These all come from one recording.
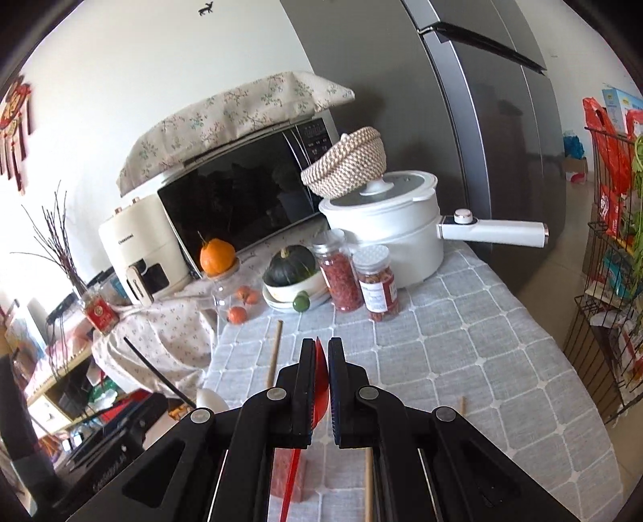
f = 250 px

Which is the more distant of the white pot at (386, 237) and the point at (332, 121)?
The point at (332, 121).

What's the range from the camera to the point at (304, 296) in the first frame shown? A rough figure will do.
436 mm.

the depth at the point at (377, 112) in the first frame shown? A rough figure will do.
574 mm.

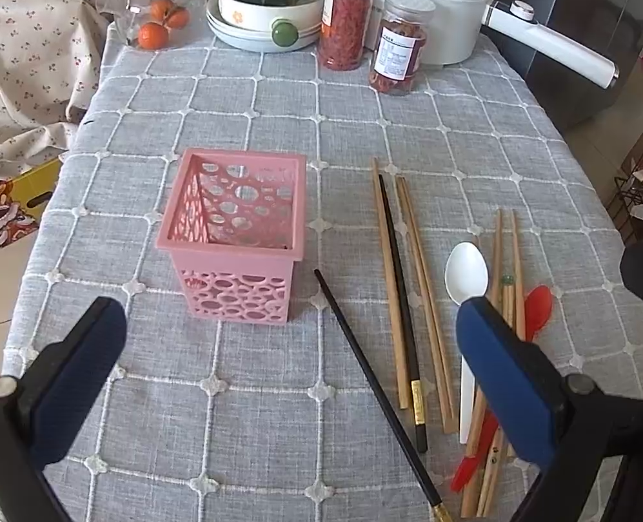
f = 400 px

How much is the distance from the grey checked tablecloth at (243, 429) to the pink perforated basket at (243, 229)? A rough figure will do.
145 mm.

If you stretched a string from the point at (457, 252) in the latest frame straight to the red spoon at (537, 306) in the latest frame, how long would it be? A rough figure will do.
87 mm.

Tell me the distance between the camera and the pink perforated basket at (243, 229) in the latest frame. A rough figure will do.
293 mm.

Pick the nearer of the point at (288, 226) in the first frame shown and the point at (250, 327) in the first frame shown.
The point at (250, 327) in the first frame shown.

